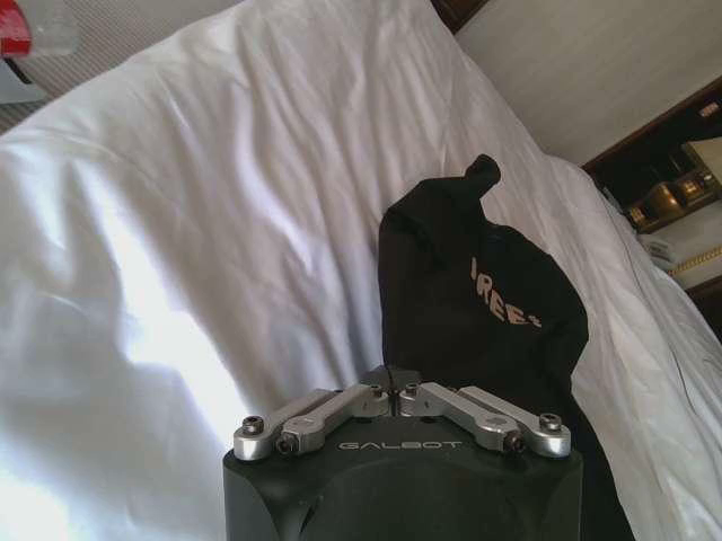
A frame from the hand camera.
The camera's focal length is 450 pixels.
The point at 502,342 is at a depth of 60.7 cm.
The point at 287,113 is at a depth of 52.5 cm.
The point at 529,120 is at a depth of 346.9 cm.
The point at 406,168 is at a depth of 69.2 cm.
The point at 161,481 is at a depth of 24.9 cm.
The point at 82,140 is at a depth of 30.6 cm.
